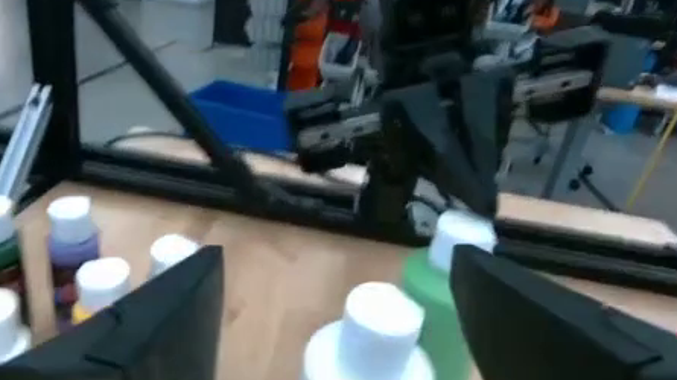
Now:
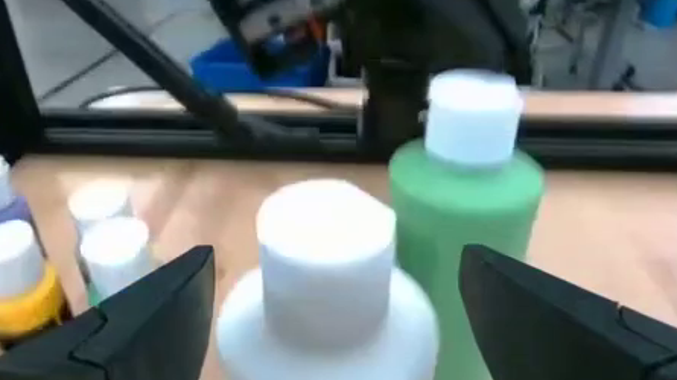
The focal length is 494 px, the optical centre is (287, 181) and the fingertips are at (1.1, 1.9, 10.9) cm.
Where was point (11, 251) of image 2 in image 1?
[112, 282]
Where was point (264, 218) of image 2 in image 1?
[349, 301]
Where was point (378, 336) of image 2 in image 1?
[401, 379]
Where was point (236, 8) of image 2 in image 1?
[297, 120]
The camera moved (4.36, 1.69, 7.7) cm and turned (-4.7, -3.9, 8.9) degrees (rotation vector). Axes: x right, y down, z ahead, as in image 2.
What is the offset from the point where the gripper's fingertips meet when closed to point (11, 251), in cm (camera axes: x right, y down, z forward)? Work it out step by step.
In image 1: (112, 282)
Lens distortion: small
Corrected for the turn = (112, 282) rotated by (4.7, 3.9, -8.9) degrees = (165, 261)
Parallax in x = 165 − 11 = 154 px
Pixels from centre = 165 − 287 = -122 px
Depth = (focal length × move right − pixels from centre × move ahead) ÷ parallax = (494 × 4.36 − (-122) × 7.7) ÷ 154 = (2153.84 − (-939.4)) ÷ 154 = 3093.24 ÷ 154 = 20.1 cm
Right of the camera ≈ -11.4 cm
Down from the camera ≈ 2.9 cm
From the fingertips = (right, down, depth) − fingertips = (-11.4, 2.9, 20.1) − (1.1, 1.9, 10.9) = (-12.5, 1.0, 9.2) cm
Would closing now pinch that exact spot? no
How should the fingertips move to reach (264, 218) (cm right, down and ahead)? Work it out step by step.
In image 1: (349, 301)
Lens distortion: small
Corrected for the turn = (349, 301) rotated by (4.7, 3.9, -8.9) degrees = (397, 247)
Parallax in x = 397 − 264 = 133 px
Pixels from centre = 397 − 287 = 110 px
Depth = (focal length × move right − pixels from centre × move ahead) ÷ parallax = (494 × 4.36 − 110 × 7.7) ÷ 133 = (2153.84 − 847) ÷ 133 = 1306.84 ÷ 133 = 9.8 cm
Right of the camera = (x − centre x) × depth ÷ focal length = (264 − 287) × 9.8 ÷ 494 = -0.5 cm
Down from the camera = (y − centre y) × depth ÷ focal length = (218 − 181) × 9.8 ÷ 494 = 0.7 cm
From the fingertips = (right, down, depth) − fingertips = (-0.5, 0.7, 9.8) − (1.1, 1.9, 10.9) = (-1.6, -1.2, -1.1) cm
Would closing now pinch that exact spot? maybe
